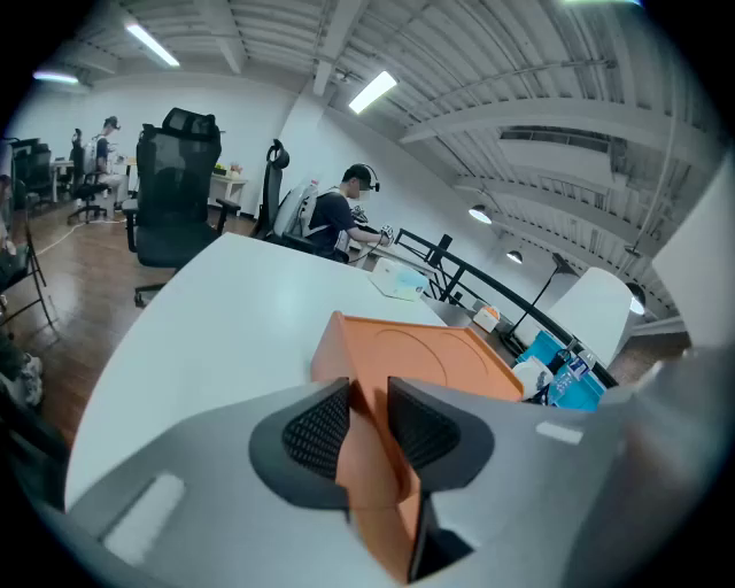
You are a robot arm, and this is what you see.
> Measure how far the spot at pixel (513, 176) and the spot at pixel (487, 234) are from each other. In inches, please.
97.0 in
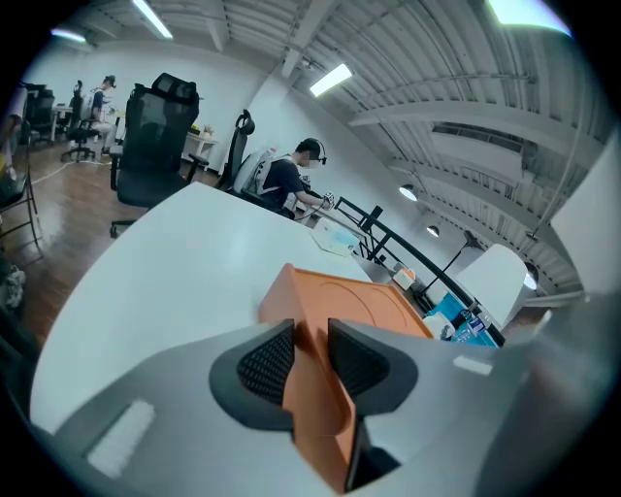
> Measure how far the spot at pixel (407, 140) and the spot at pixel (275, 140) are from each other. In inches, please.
125.9 in
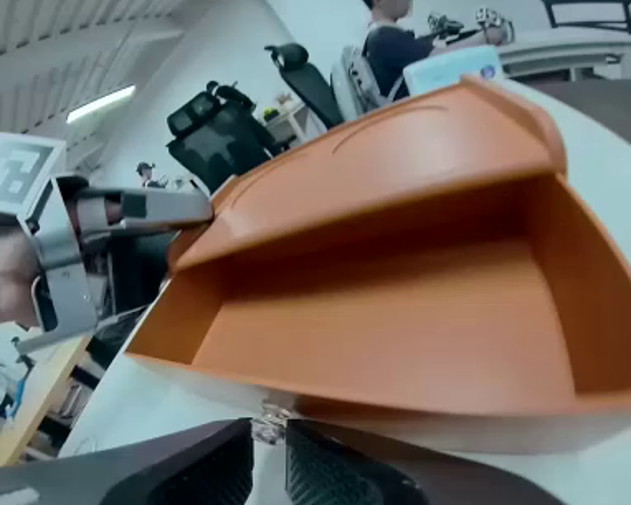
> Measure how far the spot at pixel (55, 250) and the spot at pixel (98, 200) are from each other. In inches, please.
2.0 in
